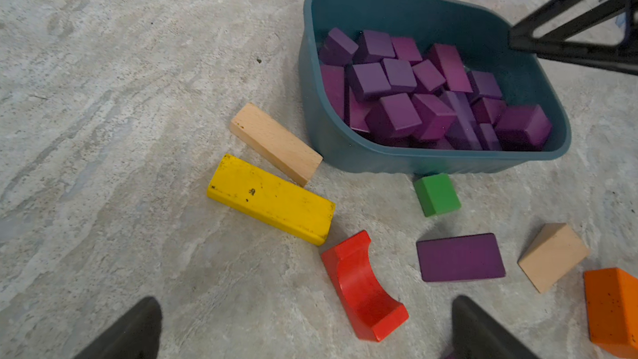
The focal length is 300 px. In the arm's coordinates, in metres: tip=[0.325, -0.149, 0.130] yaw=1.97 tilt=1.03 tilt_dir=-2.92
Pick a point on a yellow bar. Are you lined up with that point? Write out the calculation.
Yellow bar: at (243, 186)
Where the gripper would land if it went straight down: (256, 316)
Gap right in the picture ≈ -0.018 m
Gap up in the picture ≈ 0.074 m
Picture right, in the arm's axes = (cos(yaw), sin(yaw)) = (cos(1.97), sin(1.97)) = (-0.389, 0.921)
Picture up, in the arm's axes = (-sin(yaw), cos(yaw)) = (-0.921, -0.389)
Move = gap right * picture right + gap up * picture up = -0.018 * (-0.389, 0.921) + 0.074 * (-0.921, -0.389) = (-0.061, -0.045) m
Target = tip + move = (0.325, -0.149) + (-0.061, -0.045) = (0.264, -0.194) m
Distance to move = sqrt((-0.061)^2 + (-0.045)^2) = 0.076 m
Lined up (within 0.02 m)? 0.076 >= 0.02, so no
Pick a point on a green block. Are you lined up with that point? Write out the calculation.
Green block: at (434, 189)
Where the gripper would land if it went straight down: (256, 316)
Gap right in the picture ≈ 0.144 m
Gap up in the picture ≈ 0.088 m
Picture right, in the arm's axes = (cos(yaw), sin(yaw)) = (cos(1.97), sin(1.97)) = (-0.389, 0.921)
Picture up, in the arm's axes = (-sin(yaw), cos(yaw)) = (-0.921, -0.389)
Move = gap right * picture right + gap up * picture up = 0.144 * (-0.389, 0.921) + 0.088 * (-0.921, -0.389) = (-0.137, 0.098) m
Target = tip + move = (0.325, -0.149) + (-0.137, 0.098) = (0.188, -0.051) m
Distance to move = sqrt((-0.137)^2 + 0.098^2) = 0.168 m
Lined up (within 0.02 m)? 0.168 >= 0.02, so no
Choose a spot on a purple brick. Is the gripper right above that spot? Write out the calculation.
Purple brick: at (458, 258)
Where the gripper would land if it went straight down: (256, 316)
Gap right in the picture ≈ 0.144 m
Gap up in the picture ≈ 0.035 m
Picture right, in the arm's axes = (cos(yaw), sin(yaw)) = (cos(1.97), sin(1.97)) = (-0.389, 0.921)
Picture up, in the arm's axes = (-sin(yaw), cos(yaw)) = (-0.921, -0.389)
Move = gap right * picture right + gap up * picture up = 0.144 * (-0.389, 0.921) + 0.035 * (-0.921, -0.389) = (-0.088, 0.119) m
Target = tip + move = (0.325, -0.149) + (-0.088, 0.119) = (0.237, -0.030) m
Distance to move = sqrt((-0.088)^2 + 0.119^2) = 0.148 m
Lined up (within 0.02 m)? 0.148 >= 0.02, so no
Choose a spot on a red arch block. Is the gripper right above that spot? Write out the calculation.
Red arch block: at (377, 314)
Where the gripper would land if it went straight down: (256, 316)
Gap right in the picture ≈ 0.073 m
Gap up in the picture ≈ 0.001 m
Picture right, in the arm's axes = (cos(yaw), sin(yaw)) = (cos(1.97), sin(1.97)) = (-0.389, 0.921)
Picture up, in the arm's axes = (-sin(yaw), cos(yaw)) = (-0.921, -0.389)
Move = gap right * picture right + gap up * picture up = 0.073 * (-0.389, 0.921) + 0.001 * (-0.921, -0.389) = (-0.029, 0.067) m
Target = tip + move = (0.325, -0.149) + (-0.029, 0.067) = (0.296, -0.082) m
Distance to move = sqrt((-0.029)^2 + 0.067^2) = 0.073 m
Lined up (within 0.02 m)? 0.073 >= 0.02, so no
